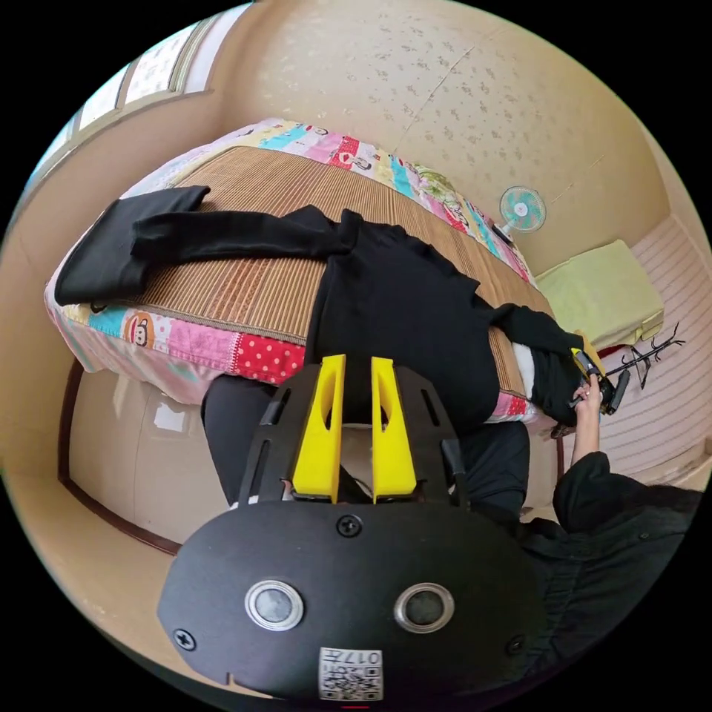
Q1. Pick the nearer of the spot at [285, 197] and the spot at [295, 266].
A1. The spot at [295, 266].

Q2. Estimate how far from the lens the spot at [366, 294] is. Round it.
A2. 52 cm.

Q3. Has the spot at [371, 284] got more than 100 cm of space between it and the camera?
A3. No.

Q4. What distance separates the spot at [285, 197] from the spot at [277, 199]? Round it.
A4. 3 cm.

